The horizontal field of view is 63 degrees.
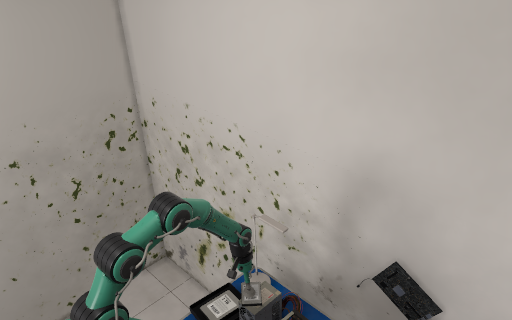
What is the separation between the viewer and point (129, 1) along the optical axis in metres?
2.04

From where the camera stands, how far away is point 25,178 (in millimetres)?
2085

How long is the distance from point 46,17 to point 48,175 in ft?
2.55

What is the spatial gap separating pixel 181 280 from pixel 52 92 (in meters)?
1.43

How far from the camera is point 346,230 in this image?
1568 mm

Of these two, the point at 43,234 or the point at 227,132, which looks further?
the point at 43,234

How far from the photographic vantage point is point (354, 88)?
51.17 inches

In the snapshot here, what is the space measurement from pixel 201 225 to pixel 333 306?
3.068 feet

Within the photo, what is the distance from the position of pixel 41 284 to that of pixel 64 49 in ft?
4.26

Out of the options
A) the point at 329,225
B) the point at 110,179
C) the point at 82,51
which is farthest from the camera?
the point at 110,179

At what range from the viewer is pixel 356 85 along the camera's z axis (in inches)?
50.80

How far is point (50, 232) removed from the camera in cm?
228.1

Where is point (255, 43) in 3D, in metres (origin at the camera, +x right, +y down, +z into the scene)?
(-0.002, -0.424, 1.532)

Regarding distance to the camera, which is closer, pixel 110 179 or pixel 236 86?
pixel 236 86

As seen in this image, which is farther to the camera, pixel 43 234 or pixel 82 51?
pixel 43 234

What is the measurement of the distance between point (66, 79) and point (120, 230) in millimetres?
1002

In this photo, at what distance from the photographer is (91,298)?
0.98 meters

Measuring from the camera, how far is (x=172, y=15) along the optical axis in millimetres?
1830

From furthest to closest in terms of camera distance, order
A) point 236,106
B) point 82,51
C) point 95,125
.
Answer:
point 95,125, point 82,51, point 236,106

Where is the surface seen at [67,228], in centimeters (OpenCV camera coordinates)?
(-105.0, 38.1, 234.6)

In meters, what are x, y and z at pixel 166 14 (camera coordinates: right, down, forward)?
(-0.395, -0.642, 1.859)

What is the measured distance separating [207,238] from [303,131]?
1137 mm

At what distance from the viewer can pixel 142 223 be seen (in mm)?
1024
